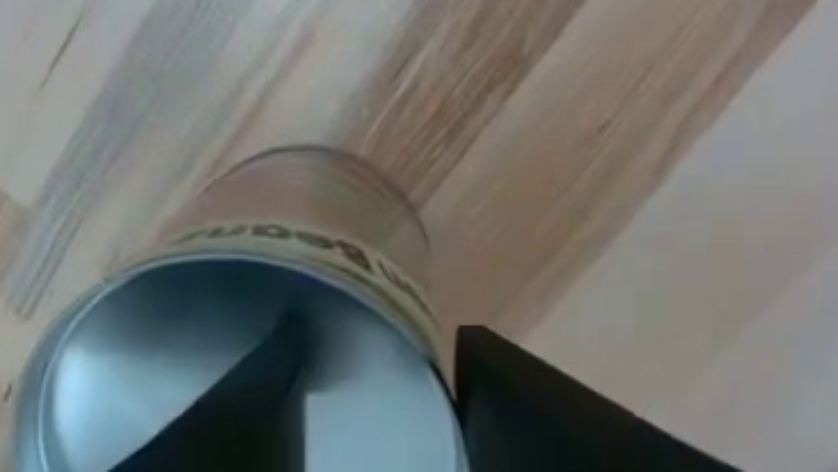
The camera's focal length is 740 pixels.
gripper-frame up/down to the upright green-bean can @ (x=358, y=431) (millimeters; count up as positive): -7
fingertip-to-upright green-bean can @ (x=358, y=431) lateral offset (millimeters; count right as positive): -4
